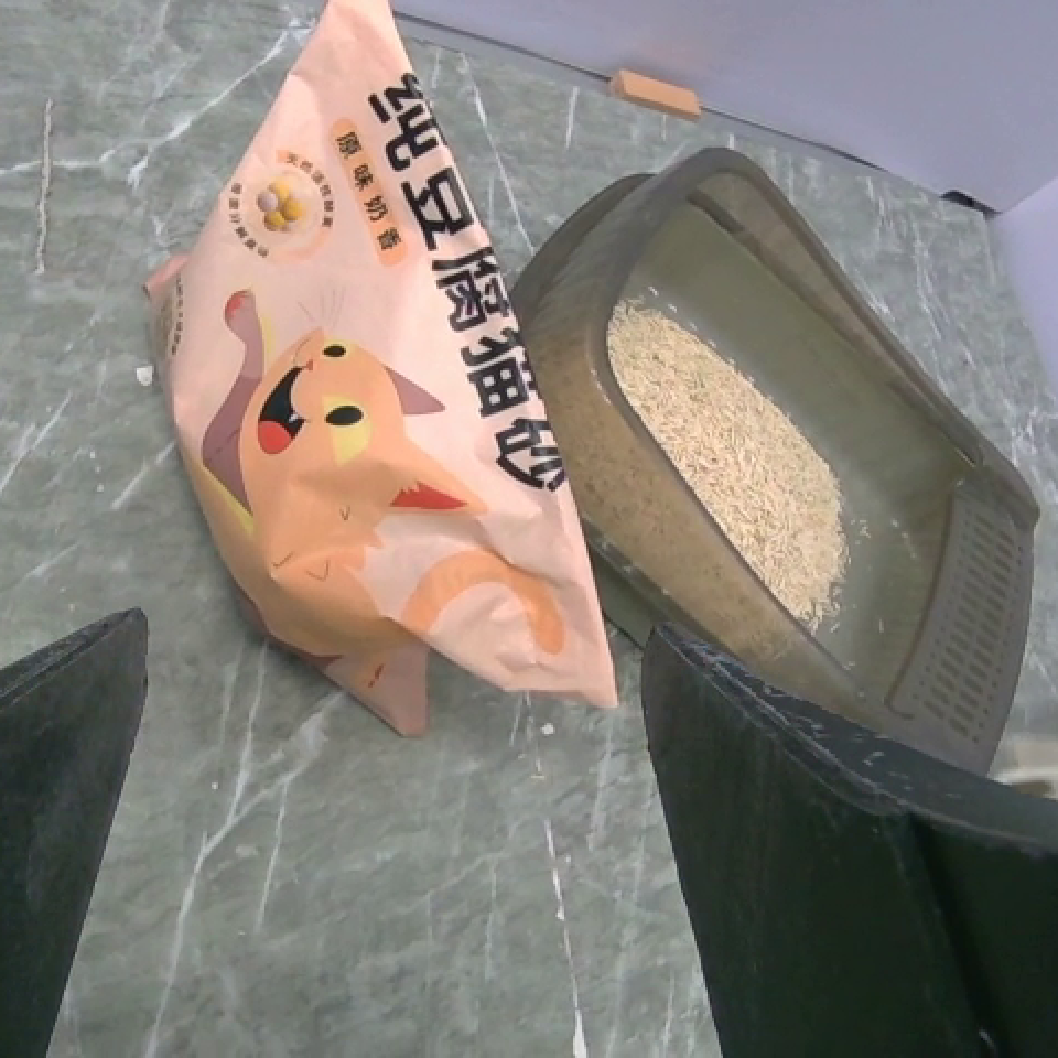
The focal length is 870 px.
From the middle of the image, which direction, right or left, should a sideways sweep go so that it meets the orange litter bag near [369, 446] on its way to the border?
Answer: left
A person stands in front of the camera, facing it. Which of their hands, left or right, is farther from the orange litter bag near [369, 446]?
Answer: left
